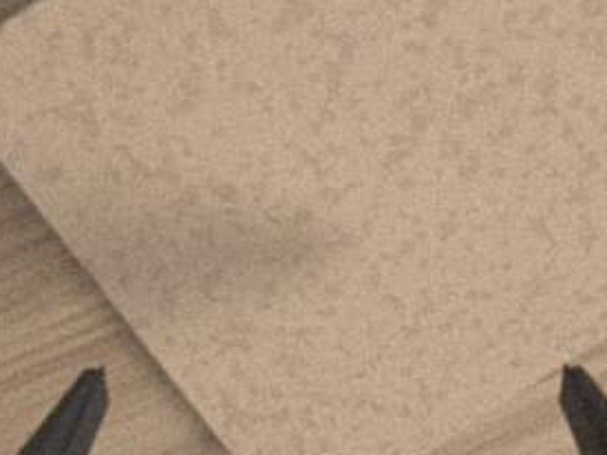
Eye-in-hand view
the spot at x=58, y=356 depth beyond the spot at x=292, y=297	1.2 inches
the box at x=393, y=109 camera range	6.5 inches
measured depth of the spot at x=277, y=372	7.0 inches
estimated depth of the spot at x=385, y=224	6.7 inches
camera depth of the spot at x=288, y=109	6.4 inches
the spot at x=396, y=144 distance from viewpoint	6.6 inches
the spot at x=422, y=113 depth estimate	6.5 inches
